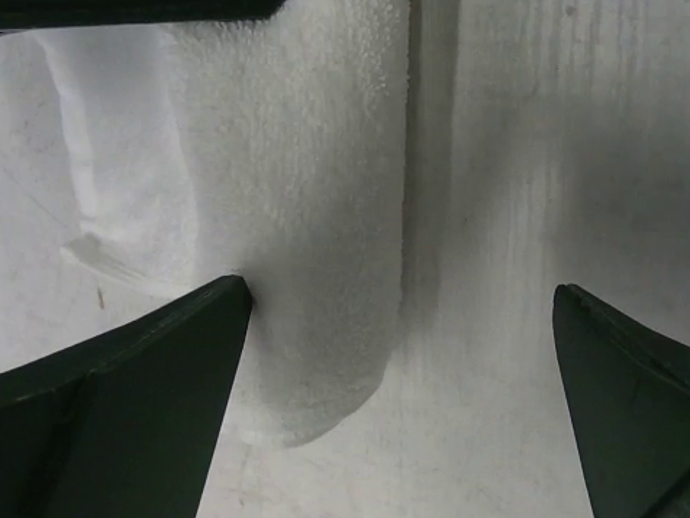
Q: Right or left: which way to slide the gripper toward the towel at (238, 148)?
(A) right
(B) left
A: B
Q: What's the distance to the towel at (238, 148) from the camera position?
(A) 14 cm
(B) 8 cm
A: A
